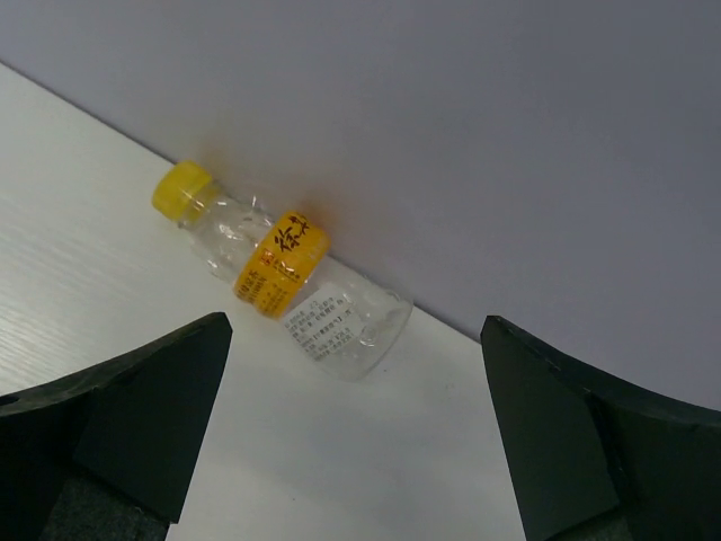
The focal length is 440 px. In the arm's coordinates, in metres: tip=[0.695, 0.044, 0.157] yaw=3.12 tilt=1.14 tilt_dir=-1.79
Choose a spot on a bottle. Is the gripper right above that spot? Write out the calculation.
Bottle: pixel (346, 320)
Going straight down, the gripper lands at: (292, 338)
Gap right in the image ≈ 0.022 m
Gap up in the image ≈ 0.008 m
Image right, in the arm's axes = (cos(yaw), sin(yaw)) = (cos(3.12), sin(3.12)) = (-1.000, 0.022)
Image up, in the arm's axes = (-sin(yaw), cos(yaw)) = (-0.022, -1.000)
Move = gap right × image right + gap up × image up = 0.022 × (-1.000, 0.022) + 0.008 × (-0.022, -1.000) = (-0.022, -0.008) m
New position = tip + move = (0.695, 0.044) + (-0.022, -0.008) = (0.673, 0.036) m
Distance to move = √((-0.022)² + (-0.008)²) = 0.023 m
Lined up (within 0.02 m)? 0.023 ≥ 0.02, so no
